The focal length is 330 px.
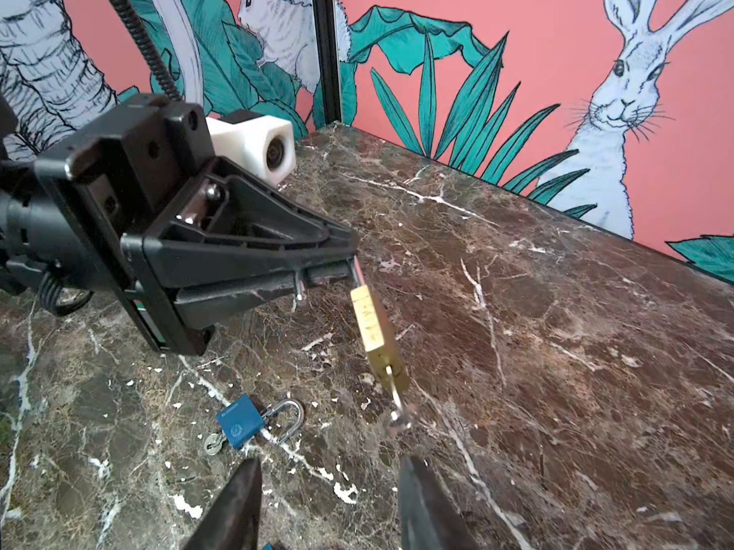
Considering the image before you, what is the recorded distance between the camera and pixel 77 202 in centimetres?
10.4

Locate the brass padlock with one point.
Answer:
(374,330)

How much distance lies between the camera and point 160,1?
0.486 metres

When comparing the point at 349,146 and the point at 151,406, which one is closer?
the point at 151,406

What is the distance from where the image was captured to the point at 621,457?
0.302m

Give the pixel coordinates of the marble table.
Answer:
(577, 336)

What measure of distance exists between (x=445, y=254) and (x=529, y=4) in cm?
31.9

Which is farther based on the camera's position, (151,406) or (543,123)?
(543,123)

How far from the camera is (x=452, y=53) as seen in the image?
56.2 cm

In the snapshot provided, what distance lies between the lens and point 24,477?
0.900 ft

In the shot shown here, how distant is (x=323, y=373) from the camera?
0.350 m

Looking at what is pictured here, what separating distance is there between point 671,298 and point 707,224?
11.1 cm

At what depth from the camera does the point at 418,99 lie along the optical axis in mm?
642

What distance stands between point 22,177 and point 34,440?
322 millimetres

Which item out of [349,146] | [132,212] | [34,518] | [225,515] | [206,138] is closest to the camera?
[225,515]

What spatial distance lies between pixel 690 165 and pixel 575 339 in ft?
0.803

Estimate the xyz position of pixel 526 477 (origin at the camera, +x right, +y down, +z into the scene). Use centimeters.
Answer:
(12.9, 15.6, 28.9)

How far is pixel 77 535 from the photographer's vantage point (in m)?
0.247

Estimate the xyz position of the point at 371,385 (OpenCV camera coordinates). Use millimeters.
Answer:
(3, 106, 341)
